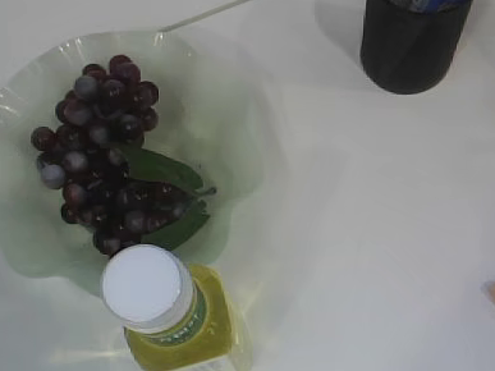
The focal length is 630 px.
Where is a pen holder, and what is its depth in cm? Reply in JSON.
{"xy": [409, 46], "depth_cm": 48.8}
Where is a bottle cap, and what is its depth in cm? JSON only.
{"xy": [147, 288], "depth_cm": 29.5}
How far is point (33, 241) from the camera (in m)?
0.476
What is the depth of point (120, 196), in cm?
46.2
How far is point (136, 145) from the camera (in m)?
0.481
